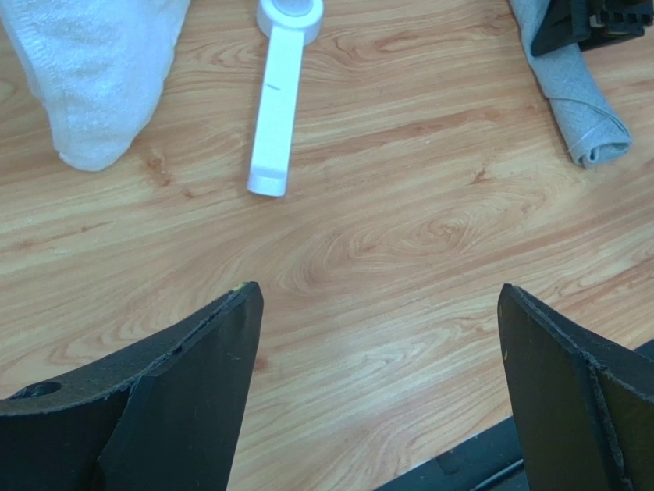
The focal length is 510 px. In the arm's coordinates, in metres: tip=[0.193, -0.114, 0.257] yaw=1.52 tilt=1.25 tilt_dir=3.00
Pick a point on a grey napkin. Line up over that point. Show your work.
Grey napkin: at (591, 127)
Where the gripper would land: (286, 371)
Offset right in the picture ≈ 0.275 m
Offset up in the picture ≈ 0.239 m
Picture right, in the arm's axes = (cos(yaw), sin(yaw)) = (cos(1.52), sin(1.52)) = (0.051, 0.999)
Picture up, in the arm's axes = (-sin(yaw), cos(yaw)) = (-0.999, 0.051)
Move = offset right · picture right + offset up · picture up = 0.275 · (0.051, 0.999) + 0.239 · (-0.999, 0.051) = (-0.225, 0.287) m
Target = tip + move = (0.193, -0.114) + (-0.225, 0.287) = (-0.032, 0.173) m
Distance to move = √((-0.225)² + 0.287²) = 0.365 m
Lined up before the move (within 0.02 m)? 0.365 ≥ 0.02, so no
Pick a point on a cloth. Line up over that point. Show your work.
Cloth: at (92, 1)
Where the gripper would land: (286, 371)
Offset right in the picture ≈ -0.117 m
Offset up in the picture ≈ 0.135 m
Picture right, in the arm's axes = (cos(yaw), sin(yaw)) = (cos(1.52), sin(1.52)) = (0.051, 0.999)
Picture up, in the arm's axes = (-sin(yaw), cos(yaw)) = (-0.999, 0.051)
Move = offset right · picture right + offset up · picture up = -0.117 · (0.051, 0.999) + 0.135 · (-0.999, 0.051) = (-0.141, -0.110) m
Target = tip + move = (0.193, -0.114) + (-0.141, -0.110) = (0.052, -0.224) m
Distance to move = √((-0.141)² + (-0.110)²) = 0.179 m
Lined up before the move (within 0.02 m)? 0.179 ≥ 0.02, so no
